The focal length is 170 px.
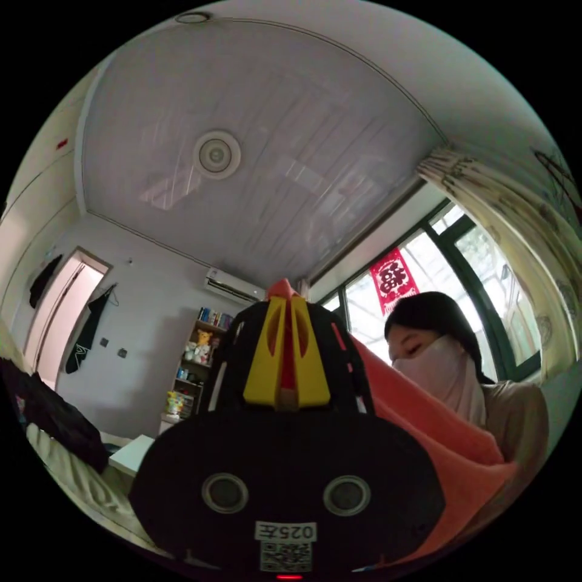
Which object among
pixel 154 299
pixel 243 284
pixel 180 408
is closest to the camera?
pixel 180 408

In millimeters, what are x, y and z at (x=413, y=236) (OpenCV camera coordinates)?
(1359, -697, 1587)

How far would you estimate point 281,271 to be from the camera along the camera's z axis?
7.906 feet

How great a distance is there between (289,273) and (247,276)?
2.166 ft

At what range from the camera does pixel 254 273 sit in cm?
246.3

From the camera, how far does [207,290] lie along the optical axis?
222.0cm

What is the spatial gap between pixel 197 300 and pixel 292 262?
1.388 m

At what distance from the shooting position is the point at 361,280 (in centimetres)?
210.1

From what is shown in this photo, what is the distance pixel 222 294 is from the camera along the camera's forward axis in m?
2.265

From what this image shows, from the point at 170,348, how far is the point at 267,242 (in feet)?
5.709

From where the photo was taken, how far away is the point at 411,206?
1.395m

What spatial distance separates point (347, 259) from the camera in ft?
6.532

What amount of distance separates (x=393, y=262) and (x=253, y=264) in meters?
1.801

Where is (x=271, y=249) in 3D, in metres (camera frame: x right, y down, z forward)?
(-0.300, -0.613, 2.120)

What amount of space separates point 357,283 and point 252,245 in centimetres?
145.3

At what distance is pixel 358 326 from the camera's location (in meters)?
1.899

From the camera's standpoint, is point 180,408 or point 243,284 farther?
point 243,284

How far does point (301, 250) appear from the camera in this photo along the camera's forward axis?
2.110 metres

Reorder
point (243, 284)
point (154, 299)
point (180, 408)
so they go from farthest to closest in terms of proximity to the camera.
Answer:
point (243, 284)
point (154, 299)
point (180, 408)

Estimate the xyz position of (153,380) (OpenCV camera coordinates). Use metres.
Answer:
(-1.555, 0.912, 1.344)

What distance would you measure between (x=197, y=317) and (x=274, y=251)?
1264mm

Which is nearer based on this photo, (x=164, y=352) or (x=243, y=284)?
(x=164, y=352)

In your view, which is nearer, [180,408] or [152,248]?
[180,408]
